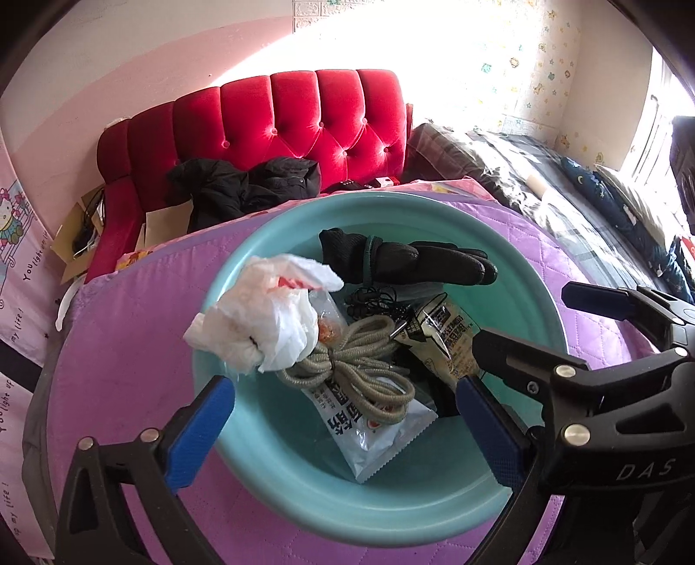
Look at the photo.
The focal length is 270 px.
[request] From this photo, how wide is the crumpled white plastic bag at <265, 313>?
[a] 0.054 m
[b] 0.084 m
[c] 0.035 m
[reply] a
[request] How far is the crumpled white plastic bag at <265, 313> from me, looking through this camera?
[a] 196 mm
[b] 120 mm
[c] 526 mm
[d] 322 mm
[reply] b
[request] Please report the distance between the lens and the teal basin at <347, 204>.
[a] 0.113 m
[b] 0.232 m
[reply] b
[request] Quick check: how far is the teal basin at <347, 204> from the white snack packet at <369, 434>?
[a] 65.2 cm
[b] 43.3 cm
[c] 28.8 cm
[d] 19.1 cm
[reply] d
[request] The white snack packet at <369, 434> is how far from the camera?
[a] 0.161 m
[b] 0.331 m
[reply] a
